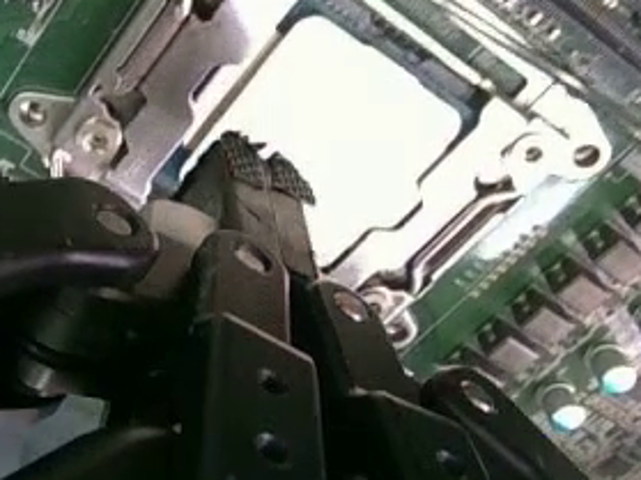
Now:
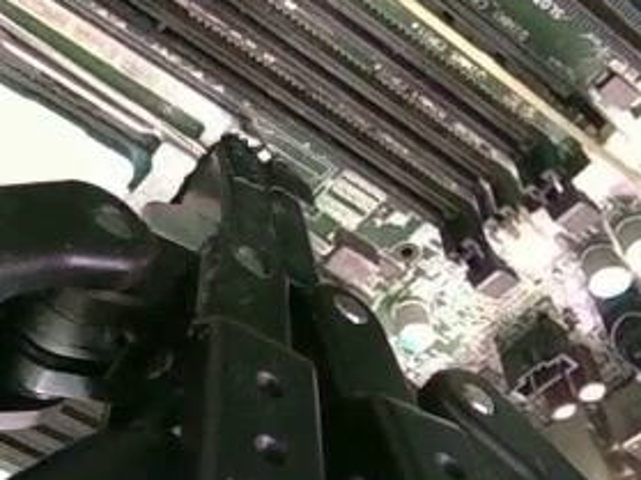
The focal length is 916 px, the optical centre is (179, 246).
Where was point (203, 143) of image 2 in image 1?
[525, 97]
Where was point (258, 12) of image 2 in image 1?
out of view
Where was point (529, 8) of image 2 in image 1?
out of view
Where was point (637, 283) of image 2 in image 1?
out of view
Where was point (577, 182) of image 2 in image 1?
out of view
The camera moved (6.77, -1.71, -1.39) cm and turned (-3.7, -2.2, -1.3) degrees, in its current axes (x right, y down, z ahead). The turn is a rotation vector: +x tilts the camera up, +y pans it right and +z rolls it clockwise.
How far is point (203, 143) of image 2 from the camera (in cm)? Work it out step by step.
Same point in image 1: (525, 97)
Lens distortion: small
Corrected for the turn = (525, 97) rotated by (3.7, 2.2, 1.3) degrees = (575, 41)
Parallax in x = 575 - 203 = 372 px
Pixels from centre = 575 - 179 = 396 px
Depth = (focal length * move right - pixels from centre * move ahead) / parallax = (916 * 6.77 - 396 * (-1.39)) / 372 = (6201.32 - (-550.44)) / 372 = 6751.76 / 372 = 18.1 cm
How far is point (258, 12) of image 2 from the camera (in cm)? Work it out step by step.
Same point in image 1: out of view, so can't triangulate
Depth: about 16.0 cm
